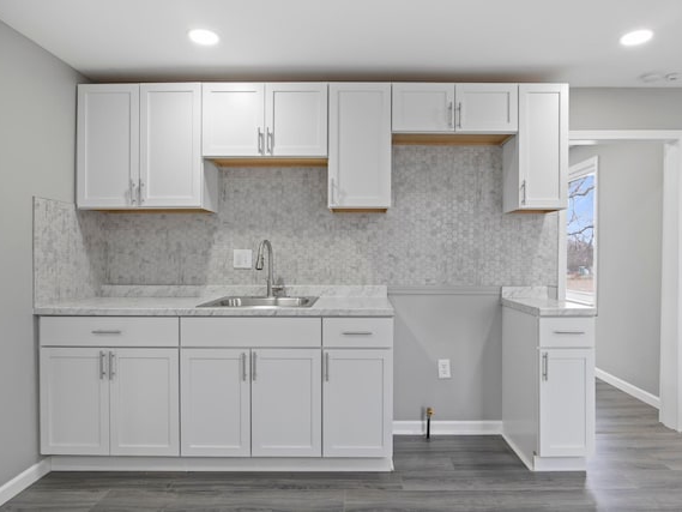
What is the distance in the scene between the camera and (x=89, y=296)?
9.98 feet

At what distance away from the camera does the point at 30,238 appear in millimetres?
2475

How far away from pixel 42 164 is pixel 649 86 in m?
3.76

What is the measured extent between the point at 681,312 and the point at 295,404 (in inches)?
103

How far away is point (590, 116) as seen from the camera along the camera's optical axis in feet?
10.2

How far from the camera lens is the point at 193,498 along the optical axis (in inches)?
91.0

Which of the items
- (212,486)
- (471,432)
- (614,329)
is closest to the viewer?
(212,486)

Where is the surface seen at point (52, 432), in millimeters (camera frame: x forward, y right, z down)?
(2524, -1537, 938)

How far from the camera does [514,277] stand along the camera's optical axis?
10.3ft

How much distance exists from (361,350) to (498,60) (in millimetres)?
1837

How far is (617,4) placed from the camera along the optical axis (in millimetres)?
2118

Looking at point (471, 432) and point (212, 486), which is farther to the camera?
point (471, 432)

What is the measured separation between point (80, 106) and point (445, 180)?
91.3 inches

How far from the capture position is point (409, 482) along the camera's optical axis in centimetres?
245

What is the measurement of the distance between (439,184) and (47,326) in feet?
8.06

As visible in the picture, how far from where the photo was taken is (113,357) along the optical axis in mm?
2513

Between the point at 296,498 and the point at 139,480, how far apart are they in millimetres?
867

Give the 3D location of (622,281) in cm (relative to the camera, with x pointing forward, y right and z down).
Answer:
(411, 250, 22)

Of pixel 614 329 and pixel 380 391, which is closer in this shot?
pixel 380 391

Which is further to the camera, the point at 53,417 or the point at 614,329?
the point at 614,329

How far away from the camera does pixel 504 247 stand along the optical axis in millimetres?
3146

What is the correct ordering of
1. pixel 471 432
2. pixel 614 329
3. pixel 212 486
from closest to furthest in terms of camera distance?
pixel 212 486, pixel 471 432, pixel 614 329

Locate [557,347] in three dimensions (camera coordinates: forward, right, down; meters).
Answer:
(2.50, 1.17, 0.49)
